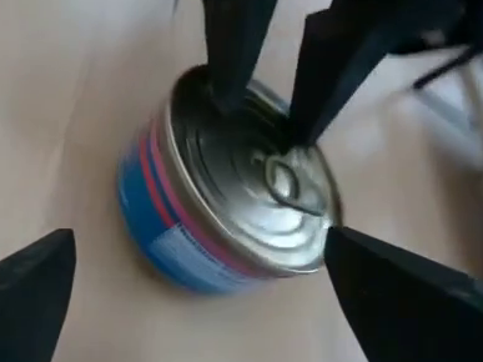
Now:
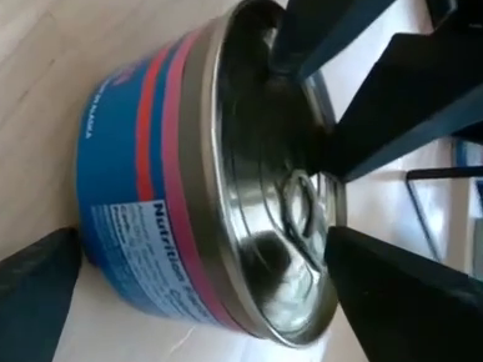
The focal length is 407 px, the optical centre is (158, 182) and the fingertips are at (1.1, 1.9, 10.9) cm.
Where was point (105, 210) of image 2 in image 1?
[155, 243]
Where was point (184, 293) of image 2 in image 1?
[224, 271]
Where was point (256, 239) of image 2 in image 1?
[254, 219]
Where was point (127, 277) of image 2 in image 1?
[189, 277]
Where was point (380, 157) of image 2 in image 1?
[325, 115]
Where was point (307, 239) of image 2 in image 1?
[298, 200]
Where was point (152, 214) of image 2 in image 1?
[179, 232]
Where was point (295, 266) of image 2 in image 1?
[296, 220]
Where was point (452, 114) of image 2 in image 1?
[360, 61]
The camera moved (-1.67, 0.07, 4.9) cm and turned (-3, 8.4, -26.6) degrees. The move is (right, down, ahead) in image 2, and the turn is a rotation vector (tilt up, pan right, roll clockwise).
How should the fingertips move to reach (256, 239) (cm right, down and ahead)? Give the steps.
In image 1: (254, 219)
Lens distortion: small
Corrected for the turn = (254, 219) rotated by (3, -8.4, 26.6) degrees = (173, 222)
Shift in x = 173 - 256 = -83 px
Pixels from centre = 173 - 158 = 15 px
Depth = (focal length * move right - pixels from centre * move ahead) / shift = (407 * (-1.67) - 15 * 4.9) / (-83) = (-679.69 - 73.5) / (-83) = -753.19 / (-83) = 9.1 cm
Right of the camera = (x - centre x) * depth / focal length = (256 - 158) * 9.1 / 407 = 2.2 cm
Down from the camera = (y - centre y) * depth / focal length = (239 - 182) * 9.1 / 407 = 1.3 cm
Offset = (right, down, depth) - fingertips = (2.2, 1.3, 9.1) - (1.1, 1.9, 10.9) = (1.1, -0.6, -1.8) cm
Would closing now pinch that exact spot? maybe
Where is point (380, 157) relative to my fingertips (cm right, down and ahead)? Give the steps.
In image 1: (325, 115)
Lens distortion: small
Corrected for the turn = (325, 115) rotated by (3, -8.4, 26.6) degrees = (278, 163)
Shift in x = 278 - 380 = -102 px
Pixels from centre = 278 - 158 = 120 px
Depth = (focal length * move right - pixels from centre * move ahead) / shift = (407 * (-1.67) - 120 * 4.9) / (-102) = (-679.69 - 588) / (-102) = -1267.69 / (-102) = 12.4 cm
Right of the camera = (x - centre x) * depth / focal length = (380 - 158) * 12.4 / 407 = 6.8 cm
Down from the camera = (y - centre y) * depth / focal length = (157 - 182) * 12.4 / 407 = -0.8 cm
Offset = (right, down, depth) - fingertips = (6.8, -0.8, 12.4) - (1.1, 1.9, 10.9) = (5.7, -2.7, 1.5) cm
Would closing now pinch that exact spot? no
